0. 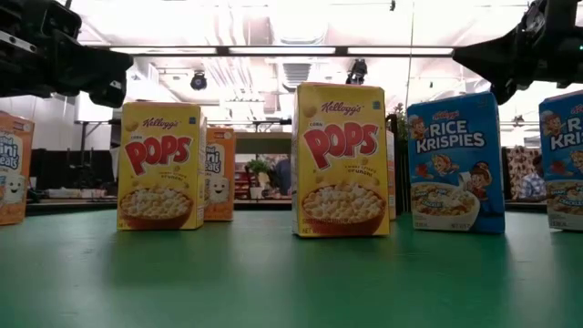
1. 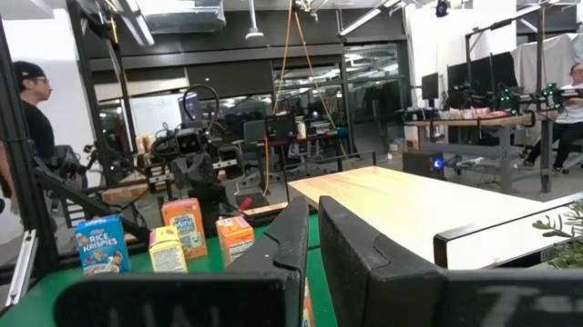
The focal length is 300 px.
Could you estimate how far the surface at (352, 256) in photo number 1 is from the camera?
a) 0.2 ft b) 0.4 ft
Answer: a
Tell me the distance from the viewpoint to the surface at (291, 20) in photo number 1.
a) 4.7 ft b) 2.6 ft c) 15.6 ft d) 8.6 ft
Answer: c
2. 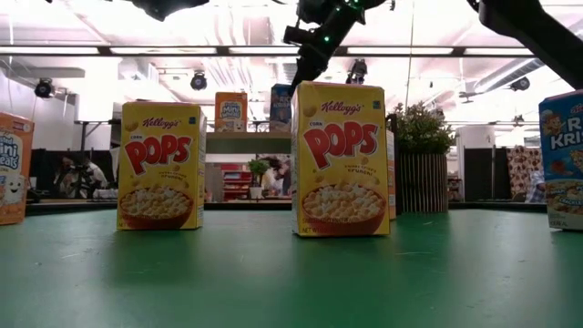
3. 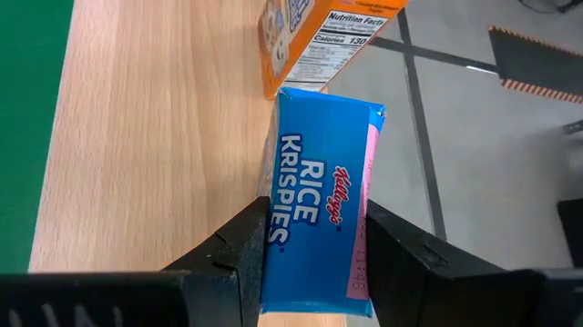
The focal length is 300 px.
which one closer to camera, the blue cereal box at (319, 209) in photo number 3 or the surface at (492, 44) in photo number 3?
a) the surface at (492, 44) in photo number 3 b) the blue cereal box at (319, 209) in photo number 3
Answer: b
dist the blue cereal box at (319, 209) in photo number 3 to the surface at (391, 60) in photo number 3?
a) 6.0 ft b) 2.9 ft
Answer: a
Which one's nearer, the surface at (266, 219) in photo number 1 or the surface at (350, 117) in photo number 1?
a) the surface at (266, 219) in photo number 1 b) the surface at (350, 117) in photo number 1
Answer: a
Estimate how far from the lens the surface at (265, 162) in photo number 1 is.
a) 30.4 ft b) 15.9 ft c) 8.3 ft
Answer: b
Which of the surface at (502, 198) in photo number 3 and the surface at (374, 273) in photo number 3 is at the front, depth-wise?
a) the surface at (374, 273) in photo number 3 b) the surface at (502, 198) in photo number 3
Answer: a
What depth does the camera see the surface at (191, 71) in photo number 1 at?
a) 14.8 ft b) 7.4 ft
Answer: a
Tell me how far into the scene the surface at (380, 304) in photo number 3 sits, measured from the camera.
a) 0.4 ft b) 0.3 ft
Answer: b
